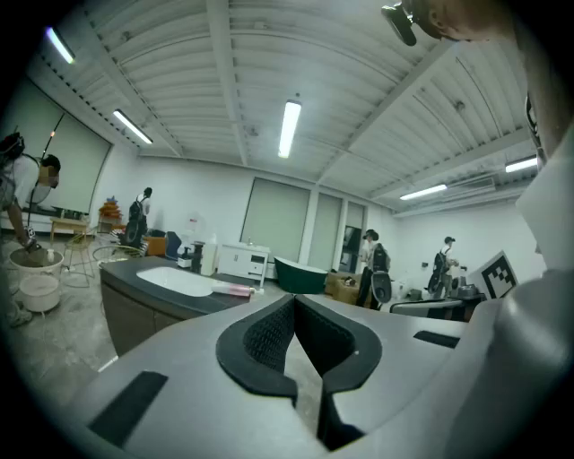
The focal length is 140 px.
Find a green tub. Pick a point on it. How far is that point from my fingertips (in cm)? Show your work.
Where the fingertips would meet: pixel (301, 291), depth ~ 11.0 cm
Green tub: pixel (300, 273), depth ~ 275.4 cm
Ahead = object depth - fingertip depth = 275.4 - 11.0 = 264.4 cm
Right of the fingertips ~ 17.0 cm
Down from the fingertips ~ 88.6 cm
Distance = sqrt(ahead**2 + right**2 + down**2) = sqrt(264.4**2 + 17.0**2 + 88.6**2) = 279.4 cm
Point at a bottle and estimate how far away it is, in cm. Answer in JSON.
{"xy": [231, 289], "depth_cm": 59.9}
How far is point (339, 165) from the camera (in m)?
2.868
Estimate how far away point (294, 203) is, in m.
3.711
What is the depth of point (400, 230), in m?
4.088
